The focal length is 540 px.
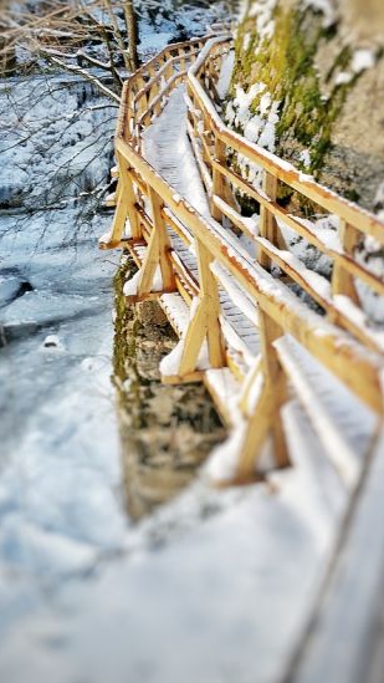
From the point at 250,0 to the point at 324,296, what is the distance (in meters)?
4.12

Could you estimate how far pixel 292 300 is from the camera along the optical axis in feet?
10.5

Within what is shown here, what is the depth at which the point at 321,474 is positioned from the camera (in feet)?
8.92

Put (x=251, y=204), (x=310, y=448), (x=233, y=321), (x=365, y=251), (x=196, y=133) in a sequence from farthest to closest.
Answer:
(x=196, y=133), (x=251, y=204), (x=233, y=321), (x=365, y=251), (x=310, y=448)

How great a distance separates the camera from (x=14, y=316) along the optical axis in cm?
823

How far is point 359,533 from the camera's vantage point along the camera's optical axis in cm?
169

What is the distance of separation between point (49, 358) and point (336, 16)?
4.58 meters

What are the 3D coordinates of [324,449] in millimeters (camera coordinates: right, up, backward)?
(668, -531, -2864)

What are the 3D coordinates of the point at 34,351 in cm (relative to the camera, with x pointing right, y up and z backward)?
(-194, -10, -669)

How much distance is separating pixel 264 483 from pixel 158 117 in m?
8.68

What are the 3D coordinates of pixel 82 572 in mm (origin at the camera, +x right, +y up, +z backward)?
(-489, -1009, -2547)

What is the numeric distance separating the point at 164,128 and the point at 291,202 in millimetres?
5234

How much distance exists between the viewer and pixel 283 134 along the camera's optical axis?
16.3ft

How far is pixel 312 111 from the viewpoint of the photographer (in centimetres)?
448

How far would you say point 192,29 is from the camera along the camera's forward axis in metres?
11.8

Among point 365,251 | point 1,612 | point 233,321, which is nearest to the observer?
point 1,612

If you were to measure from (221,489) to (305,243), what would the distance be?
2480 mm

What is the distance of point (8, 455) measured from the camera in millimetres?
3373

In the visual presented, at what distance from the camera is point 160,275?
6186 mm

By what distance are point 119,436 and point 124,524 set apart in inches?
58.0

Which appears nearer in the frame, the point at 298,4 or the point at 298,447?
the point at 298,447

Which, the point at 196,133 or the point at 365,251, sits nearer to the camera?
the point at 365,251

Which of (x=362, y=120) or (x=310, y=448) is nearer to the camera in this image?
(x=310, y=448)
